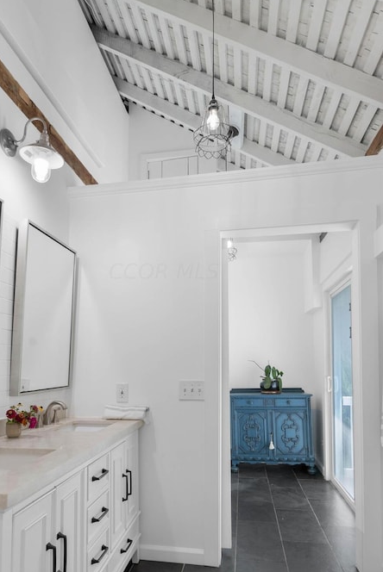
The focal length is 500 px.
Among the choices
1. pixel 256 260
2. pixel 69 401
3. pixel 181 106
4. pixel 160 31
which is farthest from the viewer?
pixel 256 260

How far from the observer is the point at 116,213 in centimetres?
345

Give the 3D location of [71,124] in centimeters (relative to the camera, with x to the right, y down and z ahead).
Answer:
(-91, -122, 369)

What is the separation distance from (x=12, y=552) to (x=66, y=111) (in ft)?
9.72

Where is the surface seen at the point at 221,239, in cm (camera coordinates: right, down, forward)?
(19, -31, 331)

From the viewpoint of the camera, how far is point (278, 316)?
6298 mm

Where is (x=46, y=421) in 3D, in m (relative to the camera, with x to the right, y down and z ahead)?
(-0.86, 0.80, 2.93)

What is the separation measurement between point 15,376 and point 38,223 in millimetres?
934

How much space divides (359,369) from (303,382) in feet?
10.5

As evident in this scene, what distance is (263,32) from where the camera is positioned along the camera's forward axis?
10.9 ft

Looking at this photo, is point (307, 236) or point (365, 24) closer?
point (365, 24)

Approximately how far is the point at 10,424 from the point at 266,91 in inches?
122

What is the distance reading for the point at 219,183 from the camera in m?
3.28

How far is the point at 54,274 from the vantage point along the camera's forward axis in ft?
10.1

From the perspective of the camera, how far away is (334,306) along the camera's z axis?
5.21 m

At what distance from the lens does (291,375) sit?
6212mm

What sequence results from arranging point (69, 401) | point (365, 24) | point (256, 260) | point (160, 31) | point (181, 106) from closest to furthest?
point (365, 24) < point (69, 401) < point (160, 31) < point (181, 106) < point (256, 260)

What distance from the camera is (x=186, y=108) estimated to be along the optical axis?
5.26m

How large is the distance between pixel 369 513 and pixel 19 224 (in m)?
2.57

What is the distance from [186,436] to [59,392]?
2.82ft

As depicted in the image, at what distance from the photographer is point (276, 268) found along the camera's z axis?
6.38 m

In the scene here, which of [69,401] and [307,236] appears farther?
[307,236]

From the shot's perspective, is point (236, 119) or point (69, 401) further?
point (236, 119)
